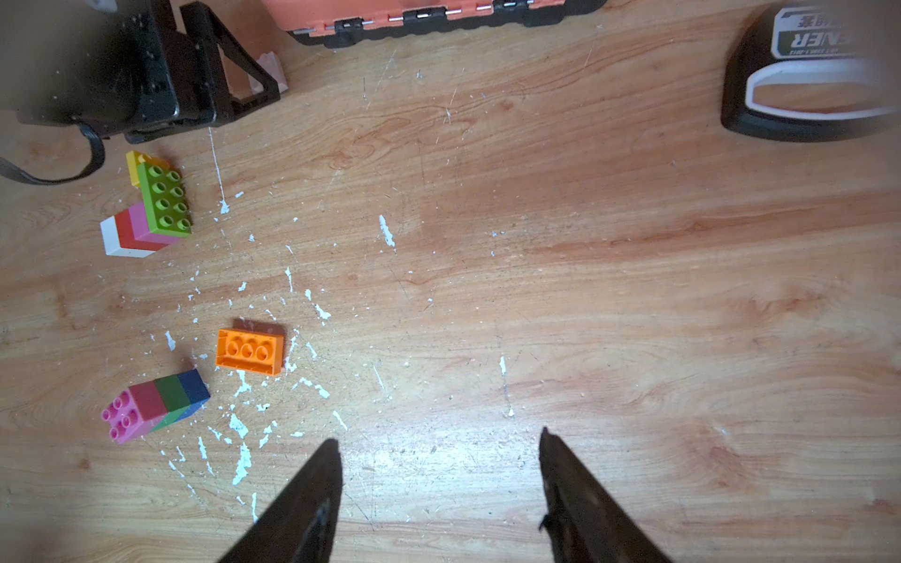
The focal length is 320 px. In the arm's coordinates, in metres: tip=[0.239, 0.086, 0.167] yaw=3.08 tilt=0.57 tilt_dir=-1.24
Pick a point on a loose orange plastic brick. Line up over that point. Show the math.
Loose orange plastic brick: pixel (249, 350)
Going straight down, the gripper lands at: (490, 355)
Gap right in the picture ≈ -0.220 m
Gap up in the picture ≈ -0.006 m
Picture right, in the arm's axes = (cos(yaw), sin(yaw)) = (cos(3.08), sin(3.08)) = (-0.998, 0.062)
Picture up, in the arm's axes = (-sin(yaw), cos(yaw)) = (-0.062, -0.998)
Move = gap right · picture right + gap up · picture up = -0.220 · (-0.998, 0.062) + (-0.006) · (-0.062, -0.998) = (0.220, -0.008) m
Target = tip + move = (0.239, 0.086) + (0.220, -0.008) = (0.459, 0.078) m
Distance to move = √(0.220² + (-0.008)²) = 0.220 m
Lined up before the move (within 0.02 m)? 0.220 ≥ 0.02, so no
